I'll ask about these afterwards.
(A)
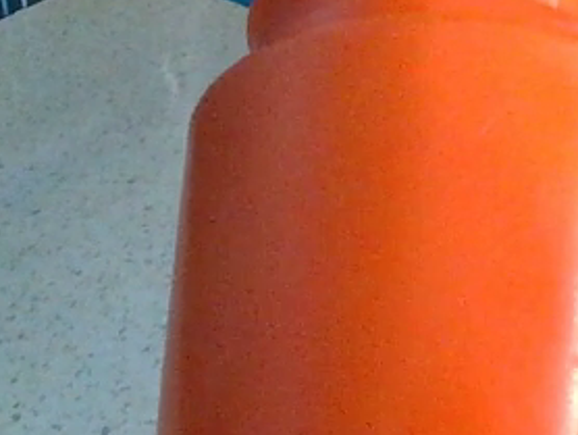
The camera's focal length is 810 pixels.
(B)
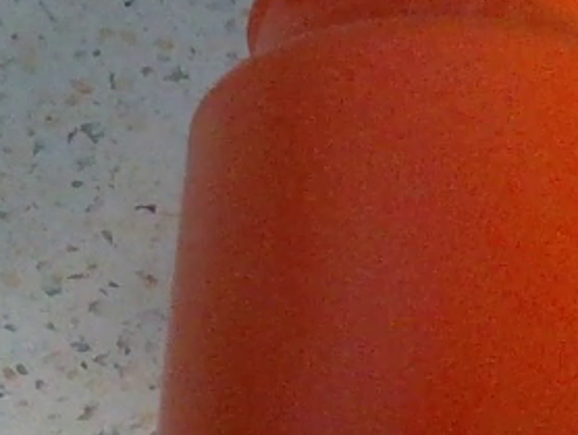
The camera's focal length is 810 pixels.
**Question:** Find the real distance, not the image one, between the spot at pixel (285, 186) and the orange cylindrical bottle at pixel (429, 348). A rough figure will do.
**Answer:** Roughly 2 cm in a straight line.

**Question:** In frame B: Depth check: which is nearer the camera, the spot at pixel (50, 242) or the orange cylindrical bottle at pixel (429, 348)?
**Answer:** That's the orange cylindrical bottle at pixel (429, 348).

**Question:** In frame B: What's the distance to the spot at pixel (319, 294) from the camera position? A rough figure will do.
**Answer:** It's 6 cm away.

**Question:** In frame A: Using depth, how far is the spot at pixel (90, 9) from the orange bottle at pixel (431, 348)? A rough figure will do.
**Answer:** Around 65 cm.

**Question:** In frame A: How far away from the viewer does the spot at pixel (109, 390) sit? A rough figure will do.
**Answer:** The depth is 38 cm.

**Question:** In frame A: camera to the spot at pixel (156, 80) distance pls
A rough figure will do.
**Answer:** I'd estimate 59 cm.

